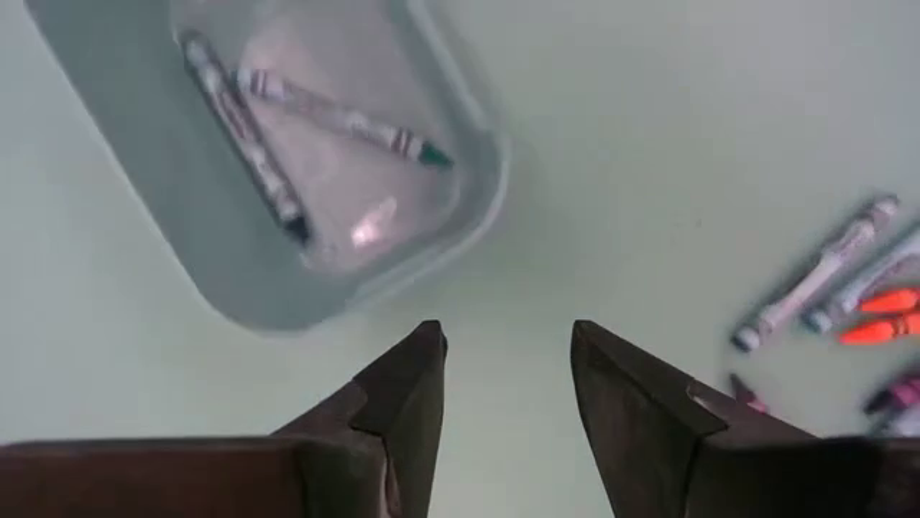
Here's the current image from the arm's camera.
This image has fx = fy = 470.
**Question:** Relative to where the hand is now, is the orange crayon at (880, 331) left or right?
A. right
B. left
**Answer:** A

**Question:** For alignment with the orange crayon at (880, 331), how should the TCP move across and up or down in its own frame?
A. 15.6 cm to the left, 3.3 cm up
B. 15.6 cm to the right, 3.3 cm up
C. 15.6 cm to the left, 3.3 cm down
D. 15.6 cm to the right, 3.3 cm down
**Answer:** D

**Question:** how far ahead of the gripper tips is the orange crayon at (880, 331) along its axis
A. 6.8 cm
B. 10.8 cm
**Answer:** A

